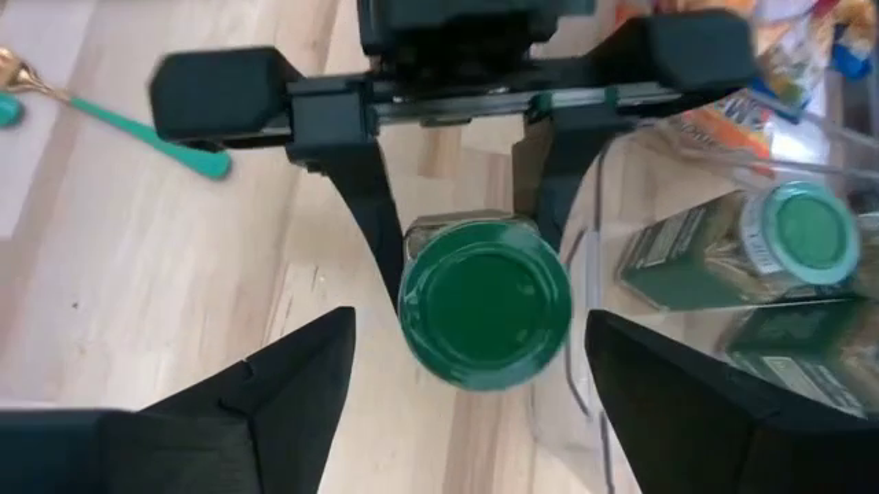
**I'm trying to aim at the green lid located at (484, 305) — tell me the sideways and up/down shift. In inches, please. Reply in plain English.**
For a straight-on approach to the green lid located at (484, 305), shift the end effector 0.1 inches to the right and 0.0 inches up.

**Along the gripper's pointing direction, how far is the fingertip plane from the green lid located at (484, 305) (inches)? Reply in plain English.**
The axial distance from the jaws to the green lid located at (484, 305) is 0.4 inches.

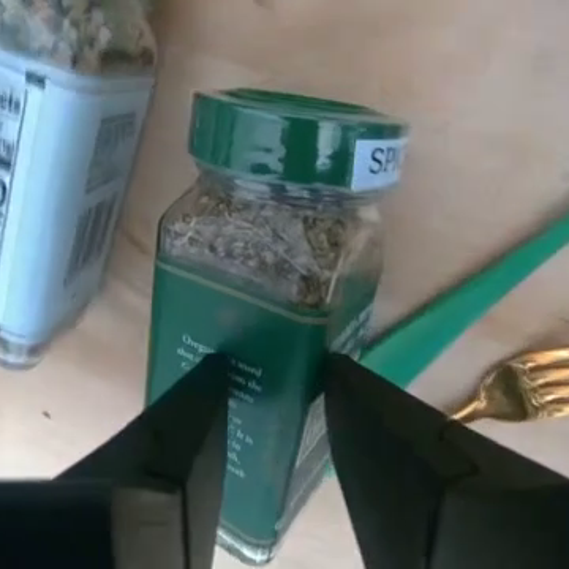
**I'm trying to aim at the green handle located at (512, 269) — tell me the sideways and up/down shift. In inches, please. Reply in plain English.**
For a straight-on approach to the green handle located at (512, 269), shift the end effector 2.4 inches to the right and 0.6 inches up.

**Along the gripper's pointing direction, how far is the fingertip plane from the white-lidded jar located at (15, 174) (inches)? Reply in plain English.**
The axial distance from the jaws to the white-lidded jar located at (15, 174) is 0.3 inches.

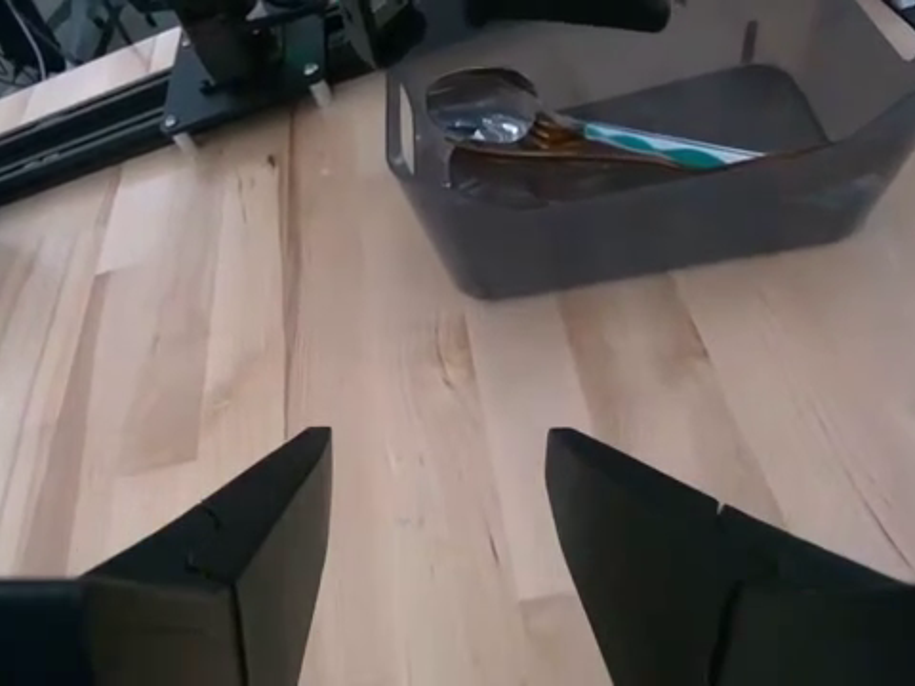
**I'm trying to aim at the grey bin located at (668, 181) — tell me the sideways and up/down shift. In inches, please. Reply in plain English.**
For a straight-on approach to the grey bin located at (668, 181), shift the end effector 3.7 inches to the right and 1.4 inches up.

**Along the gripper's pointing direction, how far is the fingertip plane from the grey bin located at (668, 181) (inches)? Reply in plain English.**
The axial distance from the jaws to the grey bin located at (668, 181) is 5.5 inches.

